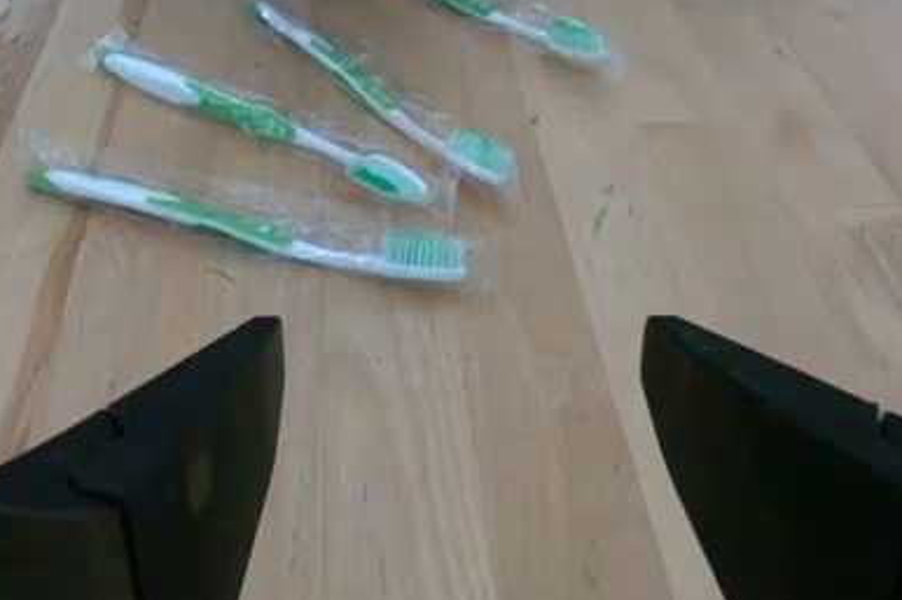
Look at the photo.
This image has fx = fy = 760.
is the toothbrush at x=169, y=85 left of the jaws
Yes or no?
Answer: Yes
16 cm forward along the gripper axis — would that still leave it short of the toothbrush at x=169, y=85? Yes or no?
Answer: Yes
